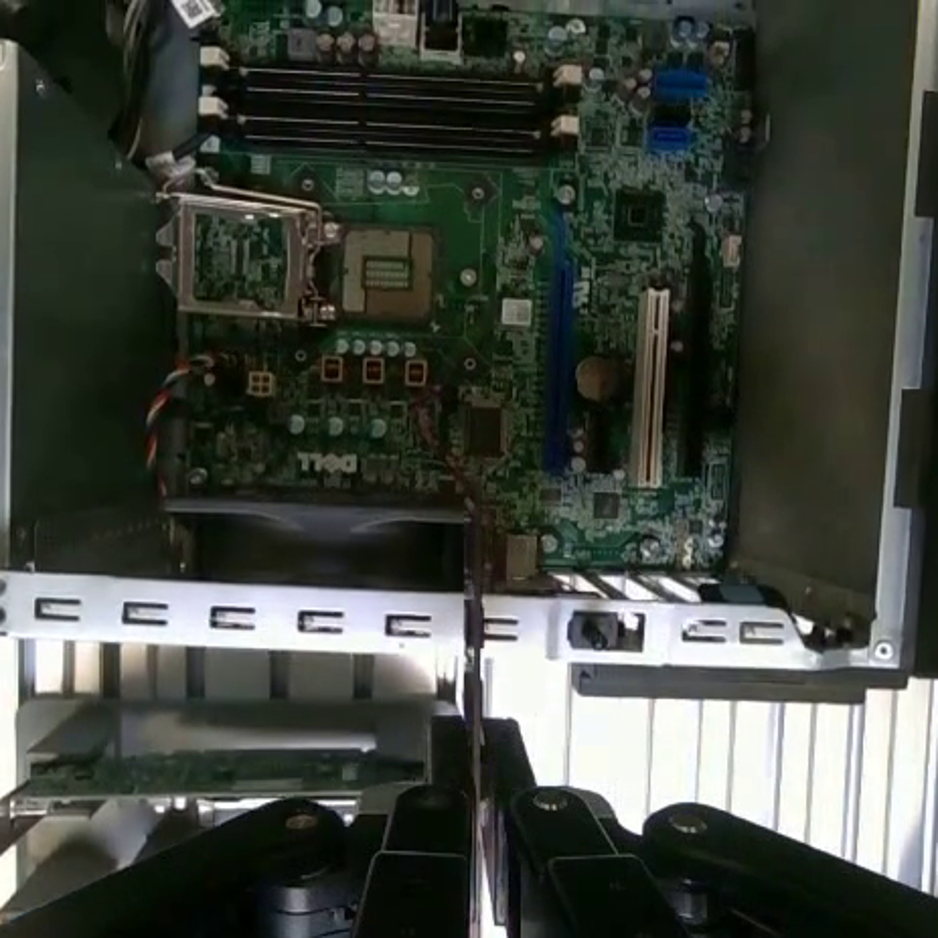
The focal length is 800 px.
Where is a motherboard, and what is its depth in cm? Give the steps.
Location: (458, 238)
Edges: (171, 270), (737, 308)
Apparent size = √((737 - 171)² + (308 - 270)²) = 567 px
Physical size ≈ 24.5 cm
Depth = focal length × physical size / apparent size = 800 × 24.5 / 567 = 34.6 cm
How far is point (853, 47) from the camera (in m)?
0.275
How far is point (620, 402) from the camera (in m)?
0.357
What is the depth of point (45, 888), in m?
0.353
